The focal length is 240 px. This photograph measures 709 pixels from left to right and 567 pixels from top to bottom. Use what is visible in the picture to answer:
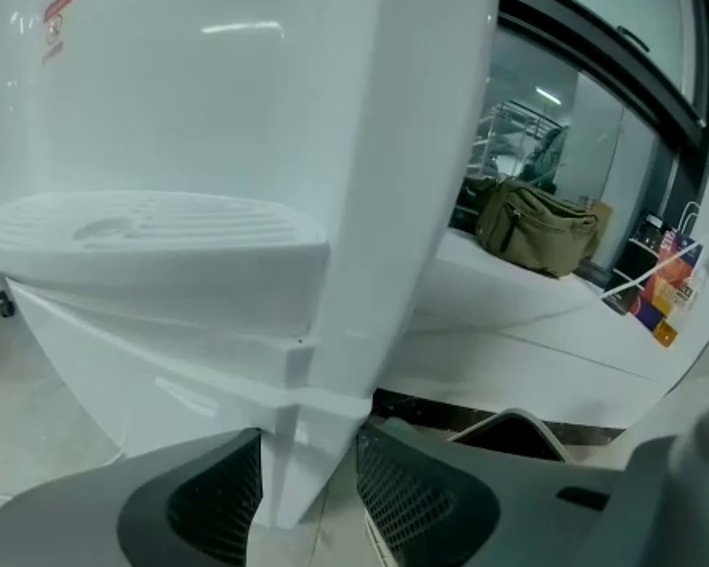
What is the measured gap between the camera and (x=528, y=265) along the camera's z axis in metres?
0.460

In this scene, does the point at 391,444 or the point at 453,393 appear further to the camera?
the point at 453,393

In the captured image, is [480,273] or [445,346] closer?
[480,273]

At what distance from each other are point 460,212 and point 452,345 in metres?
0.353

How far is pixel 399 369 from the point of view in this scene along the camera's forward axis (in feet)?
1.486

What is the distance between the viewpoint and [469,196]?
0.617 meters

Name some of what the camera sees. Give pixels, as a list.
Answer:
- olive bag (533, 225)
- white water dispenser (196, 74)

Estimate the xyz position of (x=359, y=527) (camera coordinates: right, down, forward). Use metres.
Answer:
(0.029, 0.410, 0.298)

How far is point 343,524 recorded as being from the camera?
0.297 m

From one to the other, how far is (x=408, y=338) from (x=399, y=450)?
363 mm

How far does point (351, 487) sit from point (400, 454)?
0.434 meters

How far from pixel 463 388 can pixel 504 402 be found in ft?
0.403

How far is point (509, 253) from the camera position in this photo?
457 mm

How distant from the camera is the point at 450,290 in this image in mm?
381

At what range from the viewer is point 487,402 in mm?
476

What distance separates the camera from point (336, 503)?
327mm

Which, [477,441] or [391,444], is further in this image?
[477,441]

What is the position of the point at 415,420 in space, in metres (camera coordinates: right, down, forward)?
(0.149, 0.309, 0.508)
